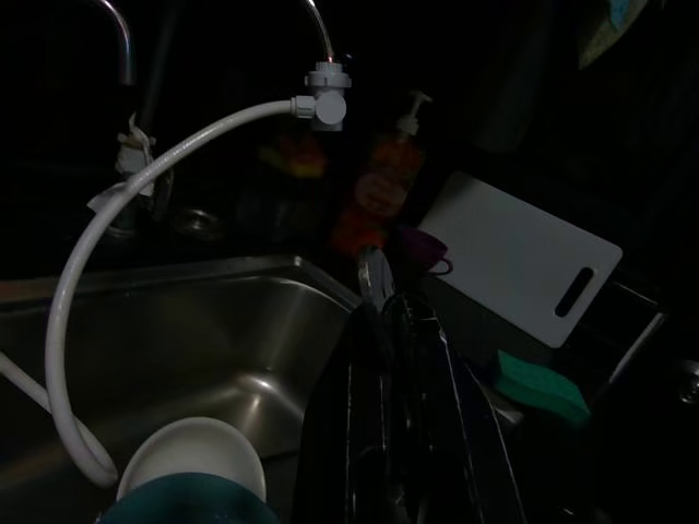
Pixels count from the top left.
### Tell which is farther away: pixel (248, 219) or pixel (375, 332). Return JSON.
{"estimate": "pixel (248, 219)"}

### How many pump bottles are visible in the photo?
There is one pump bottle visible.

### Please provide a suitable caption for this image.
A gripper reaches over a kitchen sink in low light.

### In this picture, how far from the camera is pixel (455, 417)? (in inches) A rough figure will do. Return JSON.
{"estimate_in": 3}

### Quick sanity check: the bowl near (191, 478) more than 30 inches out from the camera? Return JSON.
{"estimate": false}

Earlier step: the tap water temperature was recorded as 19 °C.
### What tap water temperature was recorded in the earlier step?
The recorded tap water temperature was 19 °C.

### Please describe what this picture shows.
The picture shows a dimly lit kitchen sink area with a white hose, dishes in a metal basin, a white board, a pump bottle and a black gripper in the foreground.

